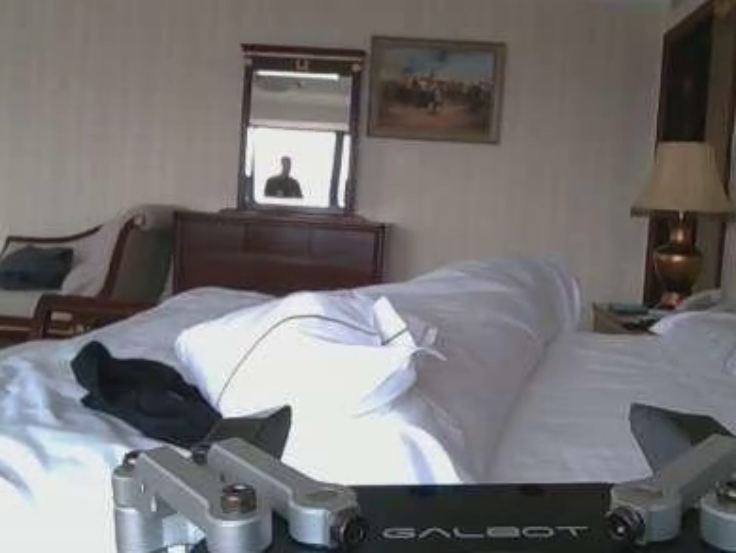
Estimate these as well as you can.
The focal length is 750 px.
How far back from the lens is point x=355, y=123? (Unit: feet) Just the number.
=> 14.6
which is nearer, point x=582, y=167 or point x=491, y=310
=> point x=491, y=310
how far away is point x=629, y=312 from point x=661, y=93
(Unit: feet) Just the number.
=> 6.0
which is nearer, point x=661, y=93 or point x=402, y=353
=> point x=402, y=353
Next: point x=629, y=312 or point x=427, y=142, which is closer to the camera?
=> point x=629, y=312
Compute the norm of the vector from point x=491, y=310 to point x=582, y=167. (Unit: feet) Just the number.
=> 9.5
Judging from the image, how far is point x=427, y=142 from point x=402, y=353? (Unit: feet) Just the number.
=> 12.3
